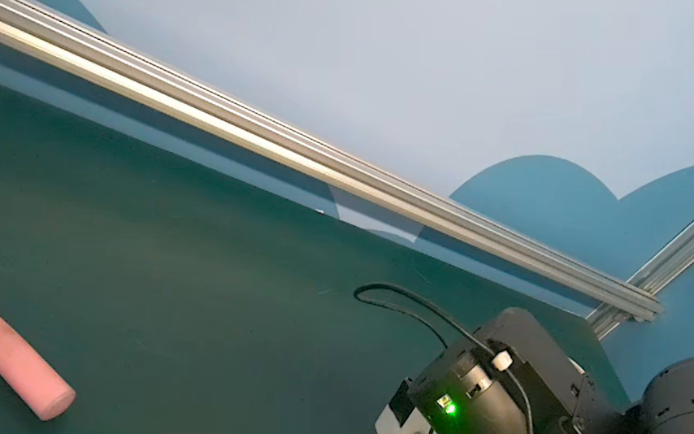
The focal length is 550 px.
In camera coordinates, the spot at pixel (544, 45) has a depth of twenty-seven inches.
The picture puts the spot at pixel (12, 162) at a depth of nineteen inches.
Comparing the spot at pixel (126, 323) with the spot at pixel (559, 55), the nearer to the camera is the spot at pixel (126, 323).
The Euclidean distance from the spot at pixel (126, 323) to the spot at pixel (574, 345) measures twenty-seven inches.
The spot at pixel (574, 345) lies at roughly thirty-two inches from the camera.
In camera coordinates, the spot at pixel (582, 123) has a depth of thirty inches.
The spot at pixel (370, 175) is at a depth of twenty-seven inches.
